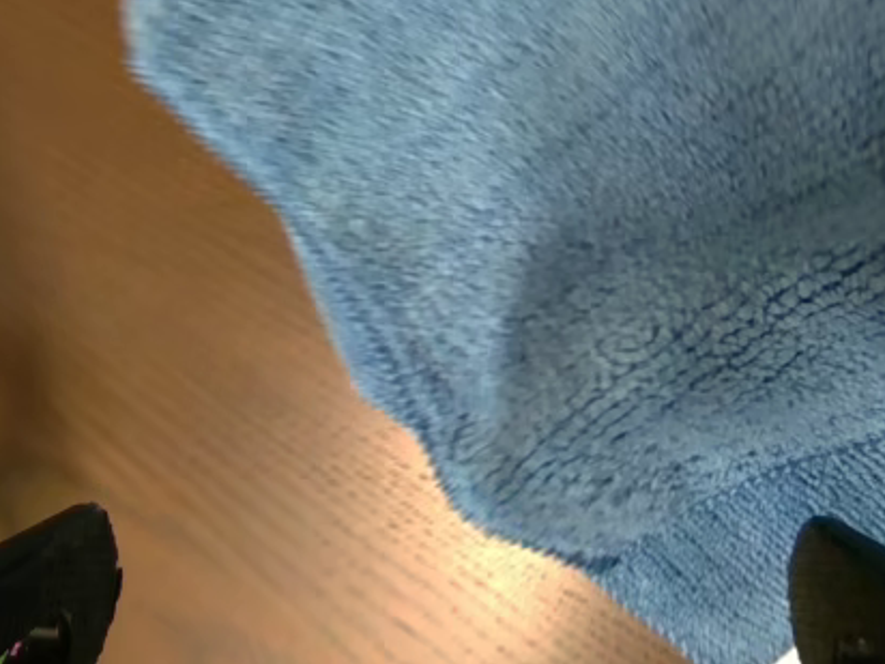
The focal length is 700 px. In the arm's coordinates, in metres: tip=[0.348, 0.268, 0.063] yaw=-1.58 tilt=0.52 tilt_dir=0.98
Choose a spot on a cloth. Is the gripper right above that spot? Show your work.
Cloth: at (699, 177)
Where the gripper would land: (565, 444)
Error right in the image ≈ 0.023 m
Error up in the image ≈ 0.054 m
Image right, in the arm's axes = (cos(yaw), sin(yaw)) = (cos(-1.58), sin(-1.58)) = (-0.009, -1.000)
Image up, in the arm's axes = (-sin(yaw), cos(yaw)) = (1.000, -0.009)
Move = error right * image right + error up * image up = 0.023 * (-0.009, -1.000) + 0.054 * (1.000, -0.009) = (0.054, -0.023) m
New position = tip + move = (0.348, 0.268) + (0.054, -0.023) = (0.402, 0.245) m
Length of the move = sqrt(0.054^2 + (-0.023)^2) = 0.059 m
Lined up (within 0.02 m)? 0.059 >= 0.02, so no
